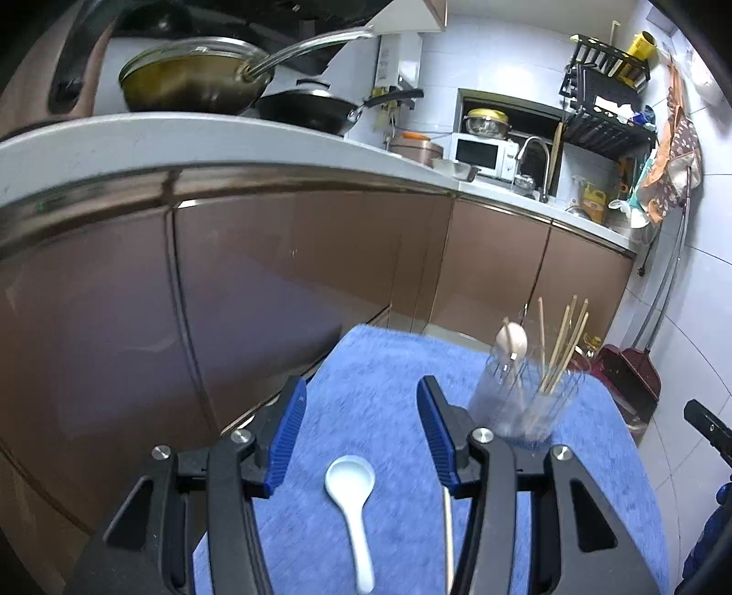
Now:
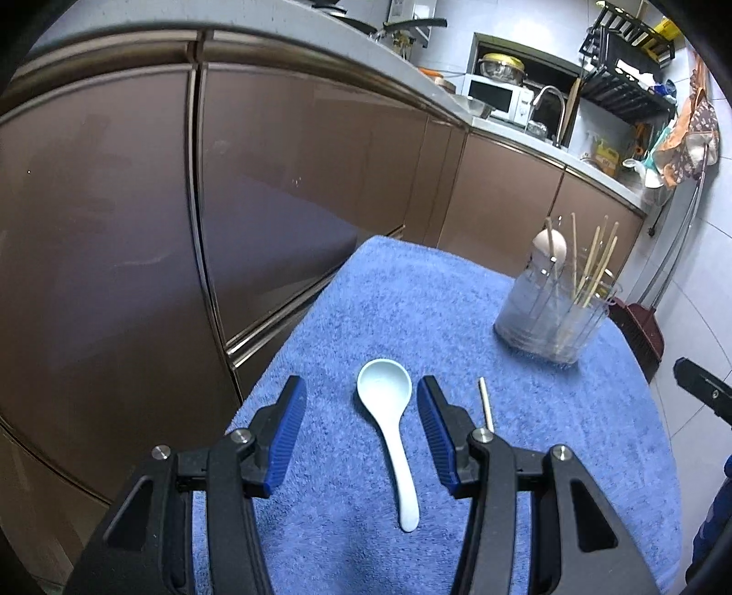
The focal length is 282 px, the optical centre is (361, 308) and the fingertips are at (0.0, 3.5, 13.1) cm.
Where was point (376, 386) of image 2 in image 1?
[343, 480]
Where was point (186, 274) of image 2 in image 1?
[178, 368]
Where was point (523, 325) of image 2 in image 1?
[489, 413]
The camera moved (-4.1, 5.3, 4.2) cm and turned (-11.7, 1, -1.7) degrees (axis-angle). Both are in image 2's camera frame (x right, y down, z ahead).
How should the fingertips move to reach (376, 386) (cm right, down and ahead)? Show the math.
Same point in image 1: (343, 480)
Lens distortion: too large to triangulate
Depth: about 23.7 cm
Right of the camera = (x - centre x) * depth / focal length = (376 - 361) * 23.7 / 282 = 1.3 cm
Down from the camera = (y - centre y) * depth / focal length = (386 - 308) * 23.7 / 282 = 6.6 cm
Offset = (right, down, depth) - fingertips = (1.3, 6.6, 23.7) - (0.0, 3.5, 13.1) = (1.3, 3.1, 10.6) cm
Between the fingers? no
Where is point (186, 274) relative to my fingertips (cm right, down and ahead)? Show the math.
Same point in image 1: (178, 368)
Lens distortion: too large to triangulate
Depth: about 21.9 cm
Right of the camera: about -15.9 cm
Down from the camera: about -3.1 cm
Offset = (right, down, depth) - fingertips = (-15.9, -3.1, 21.9) - (0.0, 3.5, 13.1) = (-15.9, -6.6, 8.8) cm
Between the fingers? no
